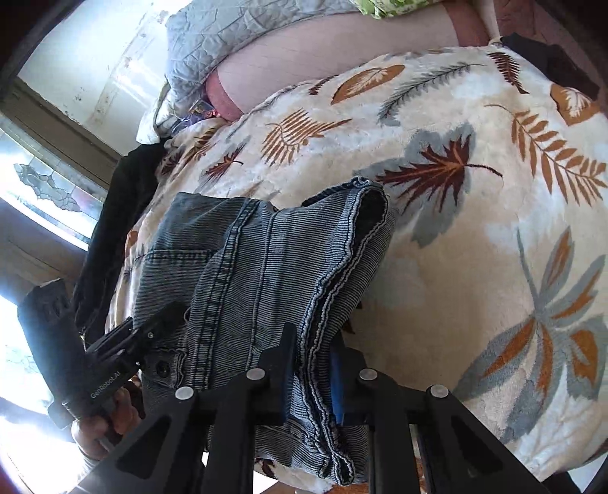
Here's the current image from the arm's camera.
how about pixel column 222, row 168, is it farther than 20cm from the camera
yes

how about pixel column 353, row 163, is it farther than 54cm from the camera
no

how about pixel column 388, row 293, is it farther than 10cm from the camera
yes

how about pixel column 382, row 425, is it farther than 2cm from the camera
yes

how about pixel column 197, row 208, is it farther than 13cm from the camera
yes

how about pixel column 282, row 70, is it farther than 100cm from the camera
no

